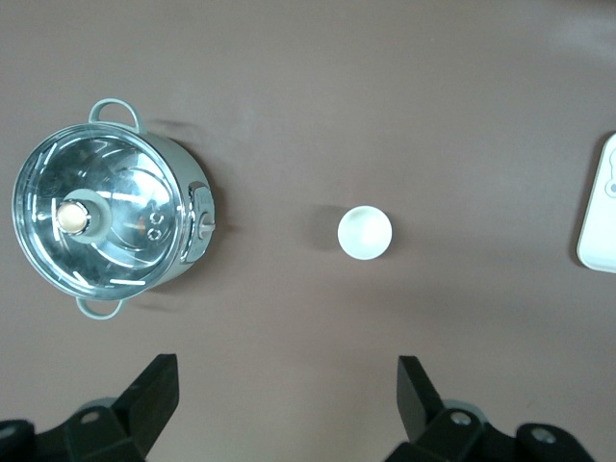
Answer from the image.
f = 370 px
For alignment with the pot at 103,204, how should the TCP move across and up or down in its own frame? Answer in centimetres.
It's 25.3 cm to the left and 7.4 cm up in the gripper's frame.
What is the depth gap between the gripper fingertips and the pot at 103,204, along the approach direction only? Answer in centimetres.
31.3 cm ahead.
